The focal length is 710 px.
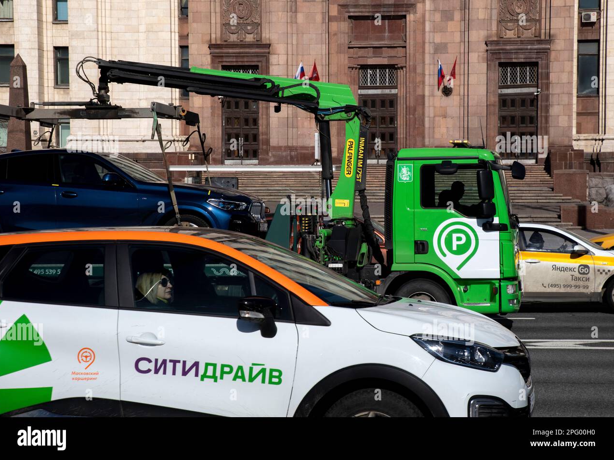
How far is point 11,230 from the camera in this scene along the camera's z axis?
9.57 meters

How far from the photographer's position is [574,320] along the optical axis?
1207 centimetres

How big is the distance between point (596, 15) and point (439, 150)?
27.8m

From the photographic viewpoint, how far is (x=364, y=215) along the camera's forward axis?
9.84m

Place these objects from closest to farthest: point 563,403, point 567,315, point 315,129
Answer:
point 563,403 < point 567,315 < point 315,129

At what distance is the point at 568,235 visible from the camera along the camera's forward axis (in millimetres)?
12692

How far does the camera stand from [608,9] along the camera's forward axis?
33.1 metres

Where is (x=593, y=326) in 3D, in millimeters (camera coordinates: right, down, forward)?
(4609, 1553, 11466)

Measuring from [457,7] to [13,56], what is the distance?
2307 centimetres

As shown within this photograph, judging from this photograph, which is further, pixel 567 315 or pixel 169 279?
pixel 567 315

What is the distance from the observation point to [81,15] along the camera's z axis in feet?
111

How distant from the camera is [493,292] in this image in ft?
31.1

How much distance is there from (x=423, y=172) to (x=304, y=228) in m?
1.77

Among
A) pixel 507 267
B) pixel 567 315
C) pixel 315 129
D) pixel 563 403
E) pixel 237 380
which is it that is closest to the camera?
pixel 237 380

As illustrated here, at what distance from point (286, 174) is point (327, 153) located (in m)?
20.6

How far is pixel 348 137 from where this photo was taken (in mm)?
10188

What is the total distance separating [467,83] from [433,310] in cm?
2831

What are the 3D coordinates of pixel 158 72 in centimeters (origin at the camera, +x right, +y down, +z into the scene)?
(-205, -217, 983)

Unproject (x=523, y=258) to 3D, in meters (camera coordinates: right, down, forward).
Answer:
(3.83, 0.51, 12.61)

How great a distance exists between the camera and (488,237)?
31.0 ft

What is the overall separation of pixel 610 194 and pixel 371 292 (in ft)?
85.3

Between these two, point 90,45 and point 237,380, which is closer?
point 237,380

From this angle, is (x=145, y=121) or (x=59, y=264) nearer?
(x=59, y=264)
